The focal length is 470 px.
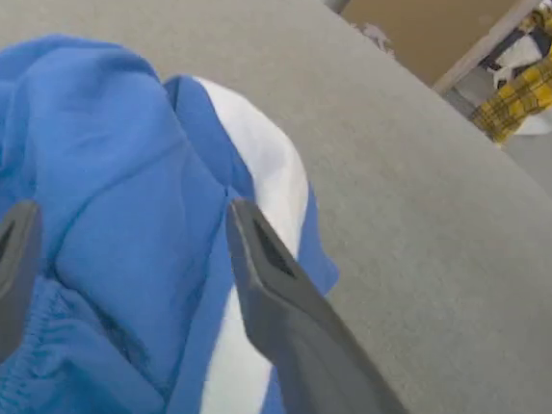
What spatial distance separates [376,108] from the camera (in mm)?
457

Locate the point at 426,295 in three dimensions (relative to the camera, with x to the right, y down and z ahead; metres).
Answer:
(0.086, 0.052, 0.324)

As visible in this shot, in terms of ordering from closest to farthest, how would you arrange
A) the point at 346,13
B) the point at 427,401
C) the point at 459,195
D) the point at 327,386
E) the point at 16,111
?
the point at 327,386 < the point at 16,111 < the point at 427,401 < the point at 459,195 < the point at 346,13

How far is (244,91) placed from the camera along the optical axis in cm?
35.0

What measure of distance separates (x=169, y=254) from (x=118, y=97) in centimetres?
6.5

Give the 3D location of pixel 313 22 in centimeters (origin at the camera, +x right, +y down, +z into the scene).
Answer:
(4.2, -20.4, 53.5)

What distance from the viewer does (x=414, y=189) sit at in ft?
1.29

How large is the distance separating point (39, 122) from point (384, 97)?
38.9 cm

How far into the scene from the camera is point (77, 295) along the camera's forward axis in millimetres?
134

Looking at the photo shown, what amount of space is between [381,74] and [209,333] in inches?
17.15

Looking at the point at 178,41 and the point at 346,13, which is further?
the point at 346,13

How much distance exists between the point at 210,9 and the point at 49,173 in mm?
342

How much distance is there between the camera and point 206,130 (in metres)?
0.20

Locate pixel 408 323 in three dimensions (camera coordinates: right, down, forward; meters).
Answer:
(0.070, 0.064, 0.301)

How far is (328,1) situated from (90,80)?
99.1 centimetres

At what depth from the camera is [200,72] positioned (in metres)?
0.34

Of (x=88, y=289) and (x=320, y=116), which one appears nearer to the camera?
(x=88, y=289)

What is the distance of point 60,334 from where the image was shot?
12.6 cm

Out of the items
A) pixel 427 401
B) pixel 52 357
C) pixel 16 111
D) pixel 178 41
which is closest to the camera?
pixel 52 357

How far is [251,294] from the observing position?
87mm

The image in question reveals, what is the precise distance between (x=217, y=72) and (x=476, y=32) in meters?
0.72

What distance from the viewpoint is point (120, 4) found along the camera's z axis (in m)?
0.36

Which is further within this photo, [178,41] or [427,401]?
[178,41]
